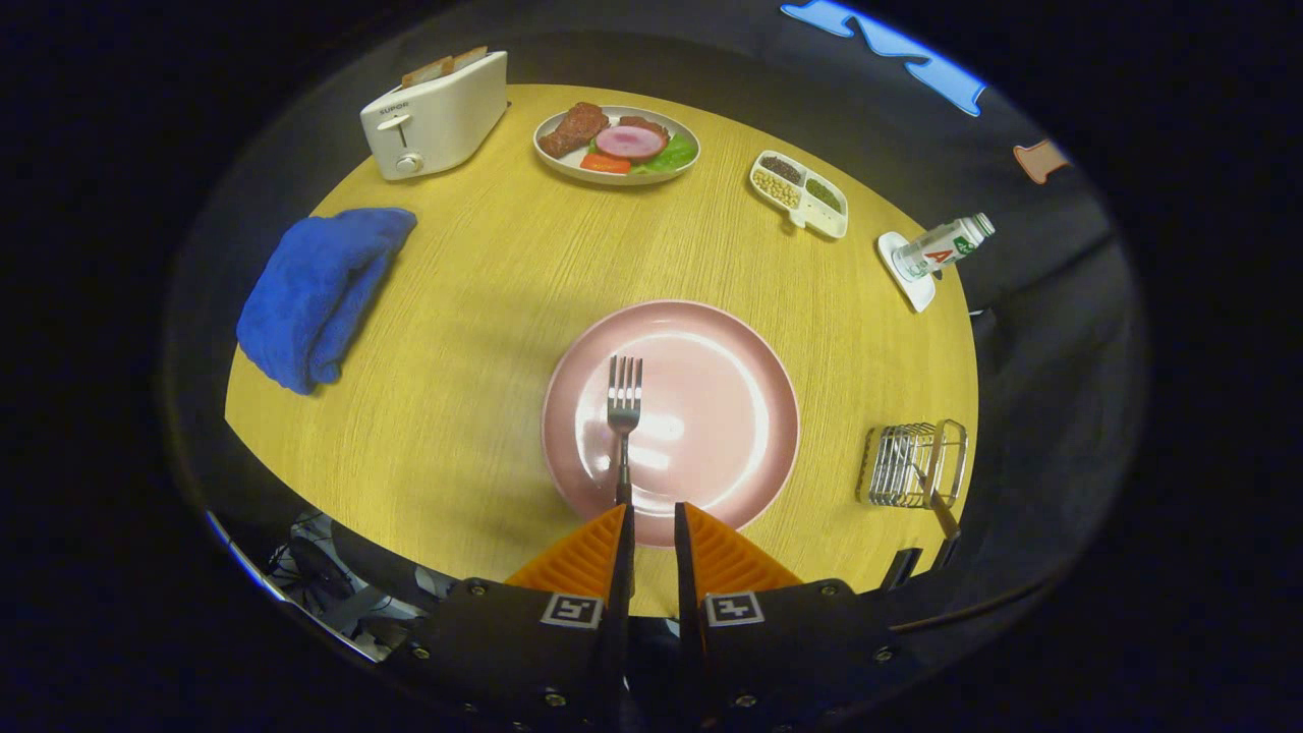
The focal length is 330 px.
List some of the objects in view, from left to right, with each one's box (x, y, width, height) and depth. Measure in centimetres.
1. pink plate: [542, 300, 257, 247], 25.6 cm
2. silver fork: [607, 356, 35, 148], 24.5 cm
3. green lettuce: [629, 135, 68, 39], 31.4 cm
4. white divided tray: [748, 150, 101, 88], 36.4 cm
5. metal wire basket: [857, 419, 111, 120], 26.0 cm
6. white coaster: [877, 231, 59, 82], 40.2 cm

